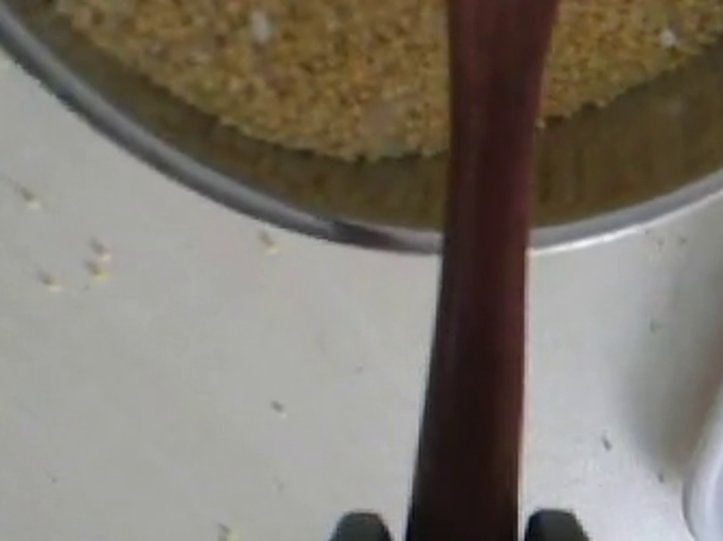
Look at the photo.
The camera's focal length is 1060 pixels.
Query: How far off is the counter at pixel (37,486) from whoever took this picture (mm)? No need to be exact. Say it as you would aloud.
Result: one hundred ninety-nine millimetres
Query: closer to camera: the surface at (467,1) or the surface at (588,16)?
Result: the surface at (467,1)
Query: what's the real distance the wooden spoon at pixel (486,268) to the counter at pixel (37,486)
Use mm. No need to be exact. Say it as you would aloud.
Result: one hundred twenty-four millimetres
